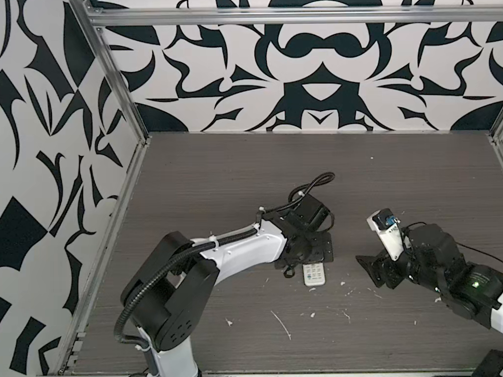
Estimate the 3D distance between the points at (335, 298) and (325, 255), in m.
0.13
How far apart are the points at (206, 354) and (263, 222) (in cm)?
38.2
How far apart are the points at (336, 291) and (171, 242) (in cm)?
50.9
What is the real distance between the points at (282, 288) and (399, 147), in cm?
60.9
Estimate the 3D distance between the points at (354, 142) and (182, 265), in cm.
82.0
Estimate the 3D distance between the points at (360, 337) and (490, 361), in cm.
26.7
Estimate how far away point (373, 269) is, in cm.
70.5
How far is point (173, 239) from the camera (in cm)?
50.9
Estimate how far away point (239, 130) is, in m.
1.26
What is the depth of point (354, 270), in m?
0.93
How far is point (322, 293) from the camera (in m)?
0.90
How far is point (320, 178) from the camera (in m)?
0.76
